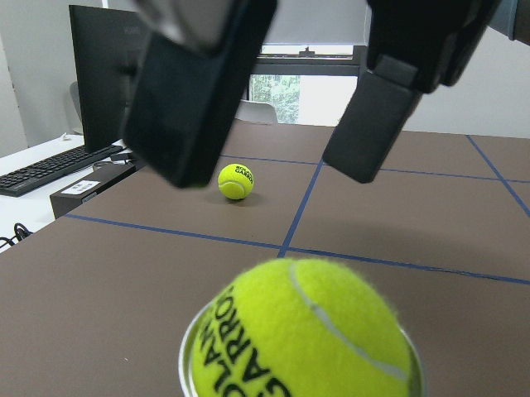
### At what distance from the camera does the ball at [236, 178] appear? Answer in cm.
71.2 centimeters

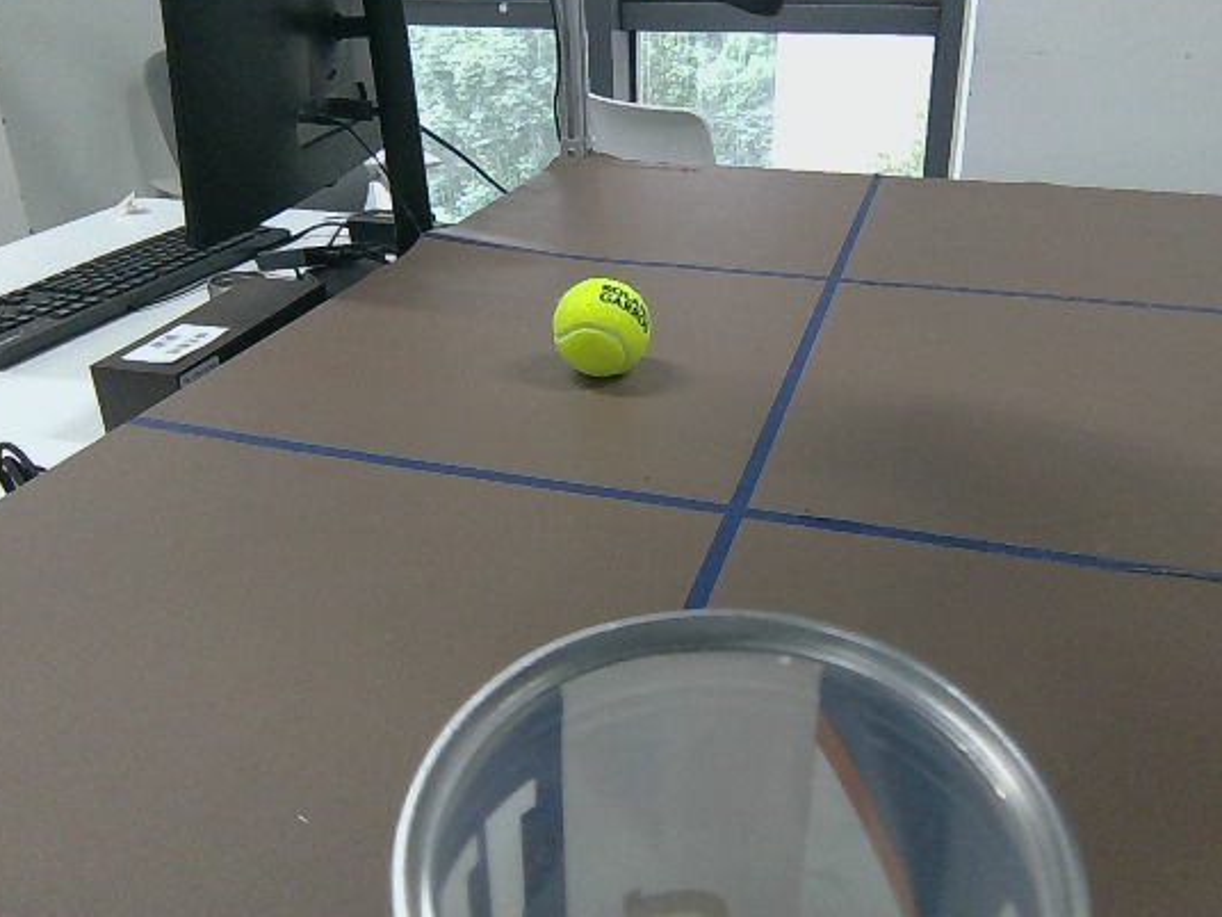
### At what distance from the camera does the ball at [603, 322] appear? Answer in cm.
71.1 centimeters

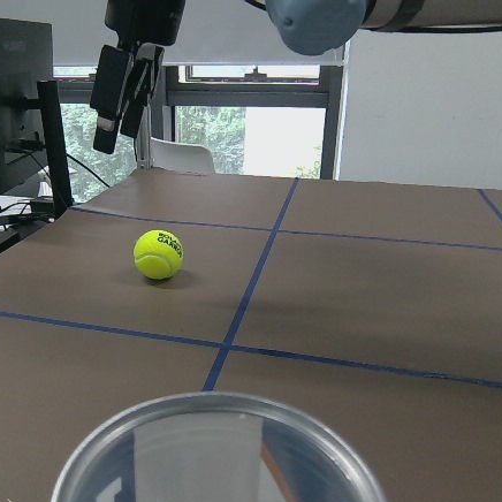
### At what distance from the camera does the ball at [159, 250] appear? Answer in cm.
71.4 centimeters

